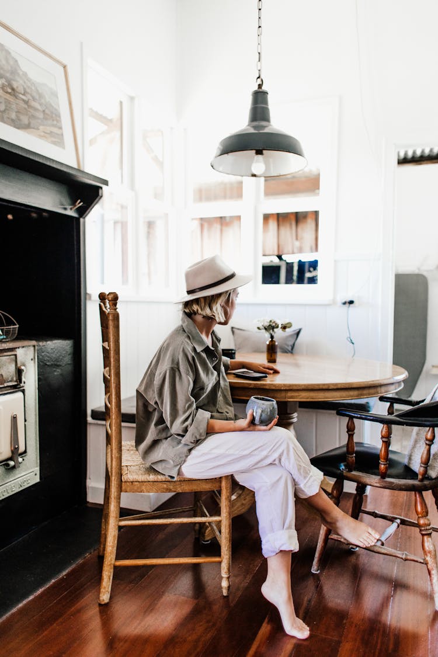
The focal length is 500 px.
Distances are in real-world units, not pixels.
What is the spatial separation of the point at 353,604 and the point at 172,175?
11.8 ft

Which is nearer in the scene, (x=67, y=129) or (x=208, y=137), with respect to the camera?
(x=67, y=129)

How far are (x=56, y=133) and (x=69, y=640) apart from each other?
2392 mm

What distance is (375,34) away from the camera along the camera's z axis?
3807mm

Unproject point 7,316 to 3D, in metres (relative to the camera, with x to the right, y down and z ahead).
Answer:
(-1.24, -0.07, 2.92)

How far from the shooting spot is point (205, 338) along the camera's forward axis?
2.18 meters

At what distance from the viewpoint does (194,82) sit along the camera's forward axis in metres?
4.34

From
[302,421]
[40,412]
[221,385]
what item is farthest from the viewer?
[302,421]

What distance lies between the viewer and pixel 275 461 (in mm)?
1863

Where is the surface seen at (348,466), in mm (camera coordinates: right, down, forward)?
(542, 578, 2078)

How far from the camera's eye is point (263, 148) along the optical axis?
7.90 ft

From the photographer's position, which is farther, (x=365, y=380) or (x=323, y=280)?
(x=323, y=280)

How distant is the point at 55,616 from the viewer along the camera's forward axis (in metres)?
1.86

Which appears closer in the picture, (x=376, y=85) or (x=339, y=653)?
(x=339, y=653)

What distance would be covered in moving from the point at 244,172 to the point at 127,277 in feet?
4.26

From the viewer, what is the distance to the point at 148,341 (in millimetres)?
3840

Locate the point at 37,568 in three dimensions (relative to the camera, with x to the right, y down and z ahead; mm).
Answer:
(-800, 1059, 2197)

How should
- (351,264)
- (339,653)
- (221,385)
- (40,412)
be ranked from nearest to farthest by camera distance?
1. (339,653)
2. (221,385)
3. (40,412)
4. (351,264)

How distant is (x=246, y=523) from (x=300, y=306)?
1.94m

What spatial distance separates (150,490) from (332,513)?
0.72 meters

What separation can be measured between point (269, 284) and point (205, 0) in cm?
248

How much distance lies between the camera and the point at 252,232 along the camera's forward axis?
4348 mm

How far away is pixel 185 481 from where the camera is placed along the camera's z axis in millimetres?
1970
